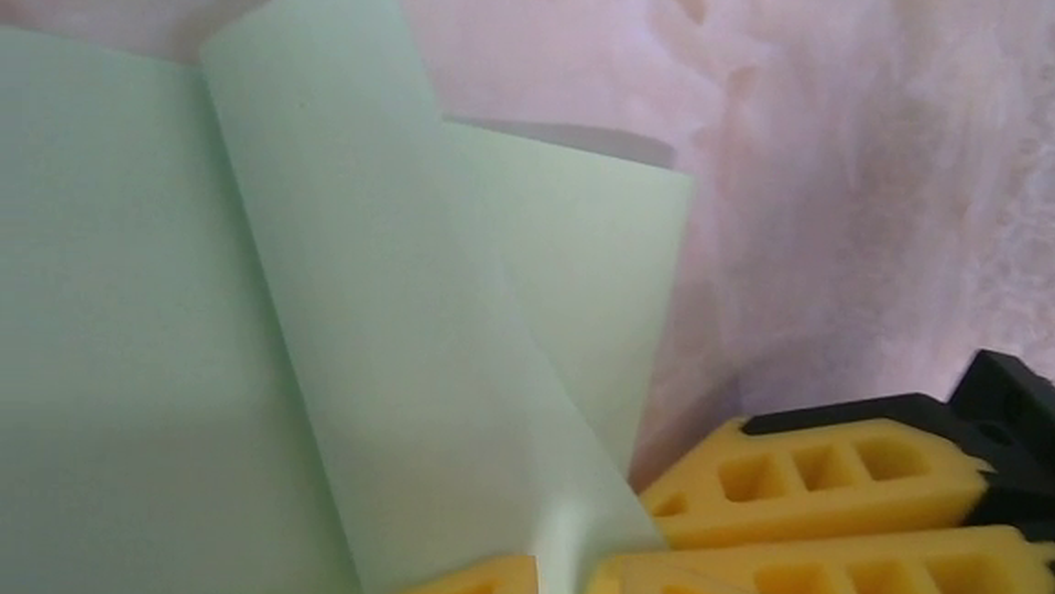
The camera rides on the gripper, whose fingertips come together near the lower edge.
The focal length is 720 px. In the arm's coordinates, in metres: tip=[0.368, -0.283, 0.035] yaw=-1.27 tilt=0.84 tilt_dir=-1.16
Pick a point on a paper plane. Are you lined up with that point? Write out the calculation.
Paper plane: pixel (420, 376)
Going straight down, the gripper lands at: (537, 563)
Offset right in the picture ≈ -0.011 m
Offset up in the picture ≈ 0.030 m
Picture right, in the arm's axes = (cos(yaw), sin(yaw)) = (cos(-1.27), sin(-1.27)) = (0.296, -0.955)
Picture up, in the arm's axes = (-sin(yaw), cos(yaw)) = (0.955, 0.296)
Move = offset right × picture right + offset up × picture up = -0.011 × (0.296, -0.955) + 0.030 × (0.955, 0.296) = (0.025, 0.019) m
New position = tip + move = (0.368, -0.283) + (0.025, 0.019) = (0.393, -0.264) m
Distance to move = √(0.025² + 0.019²) = 0.031 m
Lined up (within 0.02 m)? 0.031 ≥ 0.02, so no
